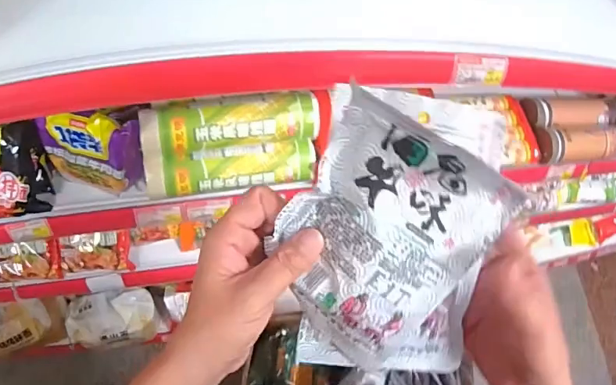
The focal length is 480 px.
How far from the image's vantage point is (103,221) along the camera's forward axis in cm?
69.0

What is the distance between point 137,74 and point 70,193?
20.7 centimetres

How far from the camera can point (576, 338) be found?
57.47 inches

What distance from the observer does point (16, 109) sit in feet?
2.19

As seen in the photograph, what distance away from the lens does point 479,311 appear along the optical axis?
326 mm

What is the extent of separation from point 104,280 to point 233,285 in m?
0.98

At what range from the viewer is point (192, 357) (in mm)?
277

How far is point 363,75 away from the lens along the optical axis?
0.74m

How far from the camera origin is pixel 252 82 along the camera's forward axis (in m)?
0.73

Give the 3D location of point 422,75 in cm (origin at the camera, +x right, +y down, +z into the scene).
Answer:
(18.2, -18.9, 73.9)

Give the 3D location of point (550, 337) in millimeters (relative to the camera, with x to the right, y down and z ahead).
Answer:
(152, 90, 265)

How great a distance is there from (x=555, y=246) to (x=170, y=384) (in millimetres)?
1514

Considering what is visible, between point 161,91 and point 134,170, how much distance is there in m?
0.14

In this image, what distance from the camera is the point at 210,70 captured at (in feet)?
2.36

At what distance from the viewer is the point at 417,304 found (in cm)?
28.7

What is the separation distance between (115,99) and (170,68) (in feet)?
0.32

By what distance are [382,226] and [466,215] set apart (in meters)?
0.05

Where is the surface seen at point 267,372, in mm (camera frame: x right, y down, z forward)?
(-91, 389, 988)
